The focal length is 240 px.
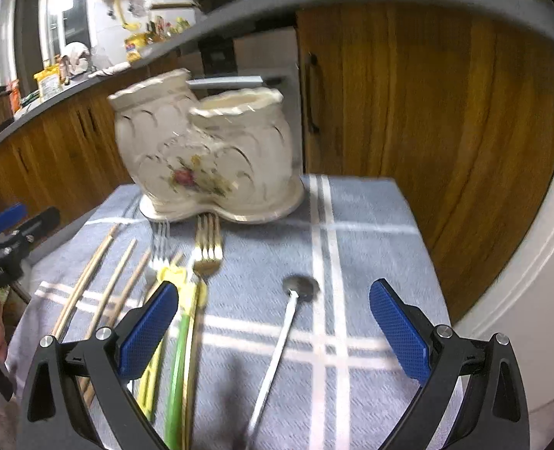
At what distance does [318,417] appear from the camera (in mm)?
104

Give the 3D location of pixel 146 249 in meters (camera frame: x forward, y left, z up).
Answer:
(0.221, 0.136, -0.027)

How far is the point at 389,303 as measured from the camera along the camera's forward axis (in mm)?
90

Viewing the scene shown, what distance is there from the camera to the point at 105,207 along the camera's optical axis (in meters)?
0.288

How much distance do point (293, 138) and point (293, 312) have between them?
39.3 centimetres

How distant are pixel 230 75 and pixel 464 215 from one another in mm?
584

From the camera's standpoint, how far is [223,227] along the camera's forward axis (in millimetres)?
239

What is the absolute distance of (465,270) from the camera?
0.294 metres

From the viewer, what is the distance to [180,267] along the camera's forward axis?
0.654 feet

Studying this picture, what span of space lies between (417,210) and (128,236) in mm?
410

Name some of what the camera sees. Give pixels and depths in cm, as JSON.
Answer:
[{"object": "holder", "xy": [206, 150], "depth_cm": 17.5}, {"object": "table", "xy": [371, 235], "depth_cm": 21.2}, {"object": "spoon", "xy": [275, 354], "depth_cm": 13.9}]

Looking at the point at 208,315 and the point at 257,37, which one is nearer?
the point at 208,315

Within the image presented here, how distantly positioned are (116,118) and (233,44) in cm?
42.6

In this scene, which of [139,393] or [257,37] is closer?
[139,393]

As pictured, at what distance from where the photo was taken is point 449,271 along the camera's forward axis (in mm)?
322

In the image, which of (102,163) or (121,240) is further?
(102,163)

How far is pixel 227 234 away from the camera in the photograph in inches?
9.09

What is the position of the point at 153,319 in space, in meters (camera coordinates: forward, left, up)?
(0.082, 0.050, -0.039)
